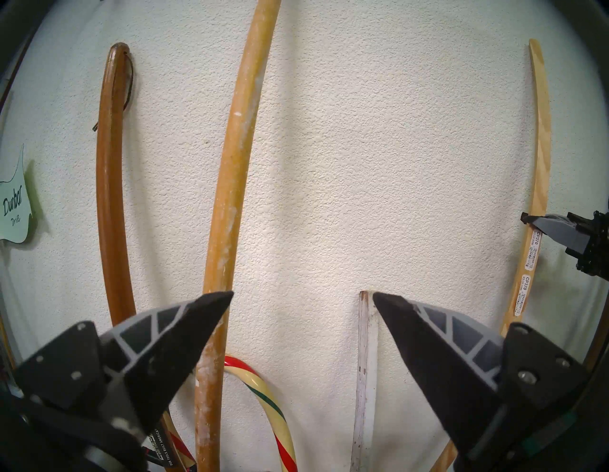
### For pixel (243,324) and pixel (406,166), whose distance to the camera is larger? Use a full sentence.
Depth comparison of pixel (243,324) and pixel (406,166): the farther is pixel (243,324).

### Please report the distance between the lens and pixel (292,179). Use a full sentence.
In this image, the depth of pixel (292,179) is roughly 282 millimeters.

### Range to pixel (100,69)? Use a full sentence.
From the lens, pixel (100,69) is about 253 millimeters away.

